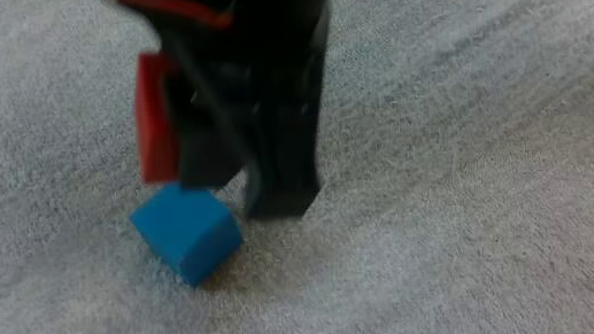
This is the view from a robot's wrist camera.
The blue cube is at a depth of 28.5 centimetres.
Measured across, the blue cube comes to 4.0 centimetres.
